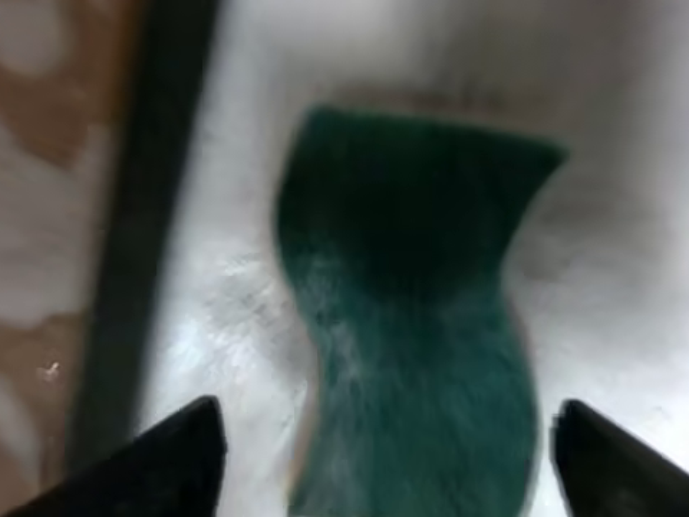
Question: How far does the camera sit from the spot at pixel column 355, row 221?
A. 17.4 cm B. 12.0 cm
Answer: B

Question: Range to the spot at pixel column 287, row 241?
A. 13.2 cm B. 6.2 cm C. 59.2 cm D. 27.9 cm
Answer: A

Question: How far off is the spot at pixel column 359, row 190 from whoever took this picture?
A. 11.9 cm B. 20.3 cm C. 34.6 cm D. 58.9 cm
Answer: A

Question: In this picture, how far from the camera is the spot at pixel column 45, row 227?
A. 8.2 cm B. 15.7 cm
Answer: B

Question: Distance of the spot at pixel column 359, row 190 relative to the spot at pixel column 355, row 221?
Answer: 0.8 cm

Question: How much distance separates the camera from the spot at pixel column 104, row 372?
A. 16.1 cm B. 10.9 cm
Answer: A

